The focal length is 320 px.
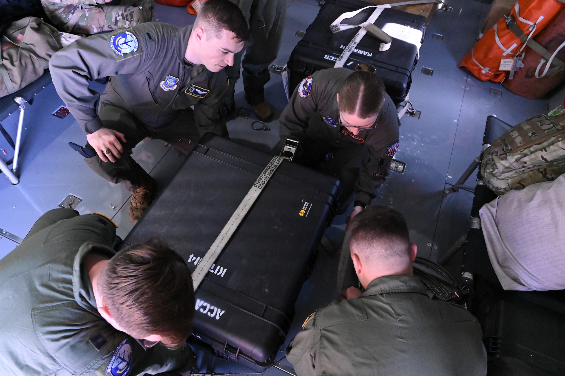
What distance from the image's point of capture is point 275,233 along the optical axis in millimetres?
1310

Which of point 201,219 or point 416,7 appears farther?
point 416,7

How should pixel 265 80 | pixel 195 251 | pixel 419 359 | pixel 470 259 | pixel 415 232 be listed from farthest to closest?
1. pixel 265 80
2. pixel 415 232
3. pixel 470 259
4. pixel 195 251
5. pixel 419 359

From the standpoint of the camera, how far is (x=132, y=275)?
32.4 inches

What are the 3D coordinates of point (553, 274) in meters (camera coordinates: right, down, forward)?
(1.11, 0.36, 1.31)

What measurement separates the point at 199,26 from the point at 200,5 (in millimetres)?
182

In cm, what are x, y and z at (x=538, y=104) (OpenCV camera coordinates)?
(227, -74, 283)

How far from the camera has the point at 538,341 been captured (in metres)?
1.31

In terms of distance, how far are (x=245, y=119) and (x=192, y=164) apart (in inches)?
46.5

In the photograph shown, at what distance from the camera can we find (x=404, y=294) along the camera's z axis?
1.11 metres

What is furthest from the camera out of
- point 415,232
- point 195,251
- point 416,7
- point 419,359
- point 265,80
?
point 416,7

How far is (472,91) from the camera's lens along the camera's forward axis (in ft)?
9.48

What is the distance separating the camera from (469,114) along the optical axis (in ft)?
8.96

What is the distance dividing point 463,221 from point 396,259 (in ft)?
4.03

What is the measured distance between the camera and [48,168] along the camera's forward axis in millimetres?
2189

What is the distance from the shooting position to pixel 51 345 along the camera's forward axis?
90 cm

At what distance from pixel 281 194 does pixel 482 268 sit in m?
1.02

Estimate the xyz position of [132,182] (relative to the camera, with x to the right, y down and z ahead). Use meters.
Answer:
(-0.88, -0.03, 1.87)

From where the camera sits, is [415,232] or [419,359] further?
[415,232]

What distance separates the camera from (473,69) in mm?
2951

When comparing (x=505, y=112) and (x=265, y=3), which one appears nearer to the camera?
(x=265, y=3)

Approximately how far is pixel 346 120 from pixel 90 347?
134 cm

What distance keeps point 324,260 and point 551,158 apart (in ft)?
4.05
